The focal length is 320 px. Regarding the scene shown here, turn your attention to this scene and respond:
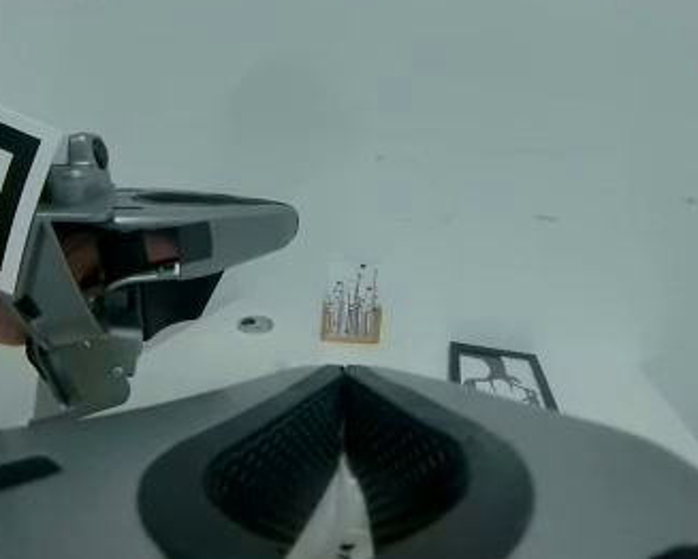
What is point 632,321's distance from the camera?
1.483 feet

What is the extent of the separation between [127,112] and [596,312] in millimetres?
1084

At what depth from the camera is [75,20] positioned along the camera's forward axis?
59.6 centimetres

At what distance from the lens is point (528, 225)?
46.3 cm

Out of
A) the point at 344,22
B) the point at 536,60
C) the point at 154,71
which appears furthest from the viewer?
the point at 154,71

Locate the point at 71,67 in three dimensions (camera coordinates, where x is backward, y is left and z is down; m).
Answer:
(-0.657, 0.864, -0.602)

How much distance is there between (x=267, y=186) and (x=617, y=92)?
2.034 ft

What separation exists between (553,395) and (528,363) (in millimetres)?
65

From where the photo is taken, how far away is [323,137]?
51.4 cm

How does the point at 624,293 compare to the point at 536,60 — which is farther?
the point at 624,293

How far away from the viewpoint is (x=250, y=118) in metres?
0.541

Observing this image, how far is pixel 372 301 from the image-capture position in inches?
21.51

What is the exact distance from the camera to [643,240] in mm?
411

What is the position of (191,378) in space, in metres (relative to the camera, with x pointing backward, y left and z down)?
(-0.422, 0.214, 0.142)

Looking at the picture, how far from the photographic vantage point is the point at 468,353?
1.698ft

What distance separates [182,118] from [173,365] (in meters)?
0.502

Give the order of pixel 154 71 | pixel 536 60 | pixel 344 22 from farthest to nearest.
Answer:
pixel 154 71 > pixel 344 22 > pixel 536 60

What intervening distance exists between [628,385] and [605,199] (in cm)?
31.9

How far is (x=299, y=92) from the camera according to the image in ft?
1.641

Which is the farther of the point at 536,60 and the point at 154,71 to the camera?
the point at 154,71

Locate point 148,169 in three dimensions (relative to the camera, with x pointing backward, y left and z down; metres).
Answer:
(-0.650, 0.474, -0.240)

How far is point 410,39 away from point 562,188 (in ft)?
1.119

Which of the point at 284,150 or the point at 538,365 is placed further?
the point at 284,150
